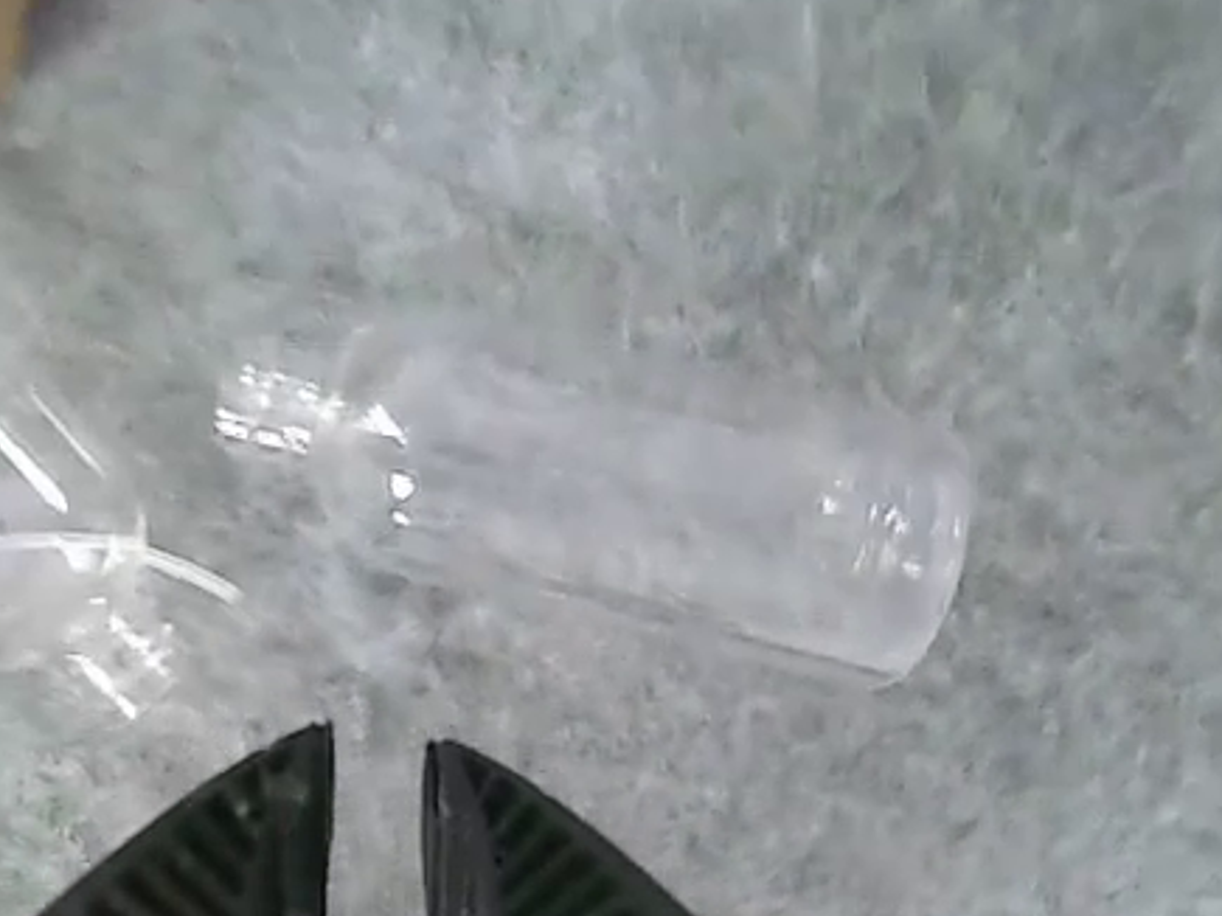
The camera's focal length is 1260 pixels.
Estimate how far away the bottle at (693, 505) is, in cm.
22.3
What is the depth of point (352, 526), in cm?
22.8
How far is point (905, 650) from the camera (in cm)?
23.3
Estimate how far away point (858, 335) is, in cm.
21.3
